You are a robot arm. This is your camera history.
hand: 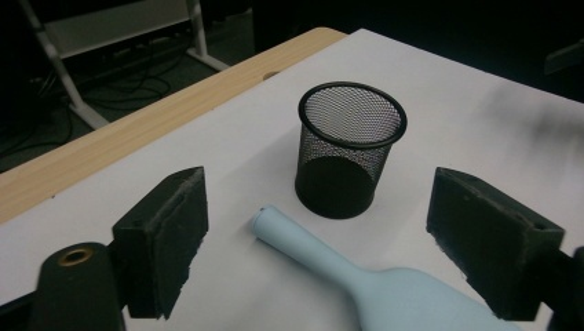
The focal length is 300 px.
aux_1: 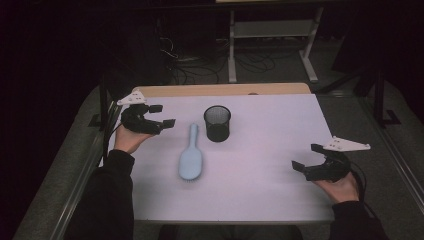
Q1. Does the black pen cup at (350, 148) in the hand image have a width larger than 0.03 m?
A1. Yes.

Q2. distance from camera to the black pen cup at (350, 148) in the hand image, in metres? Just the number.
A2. 0.219

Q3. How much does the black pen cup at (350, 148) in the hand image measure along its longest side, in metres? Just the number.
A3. 0.129

